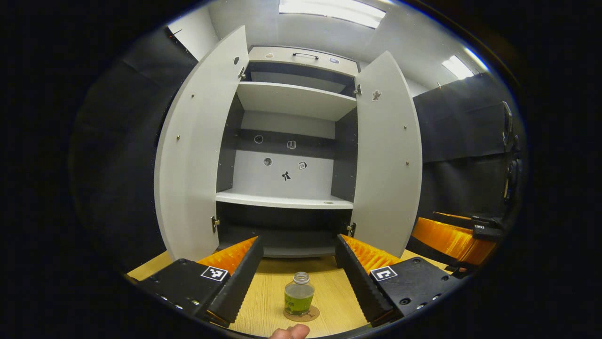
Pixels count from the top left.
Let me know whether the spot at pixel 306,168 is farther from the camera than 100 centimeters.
no
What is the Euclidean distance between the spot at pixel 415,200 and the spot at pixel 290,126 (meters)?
approximately 0.632 meters
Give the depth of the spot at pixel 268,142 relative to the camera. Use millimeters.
approximately 687 millimeters
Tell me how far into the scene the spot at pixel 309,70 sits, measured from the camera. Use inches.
approximately 19.7 inches
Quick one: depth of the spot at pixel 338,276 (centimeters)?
approximately 44.4 centimeters
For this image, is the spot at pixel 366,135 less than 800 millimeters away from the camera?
yes
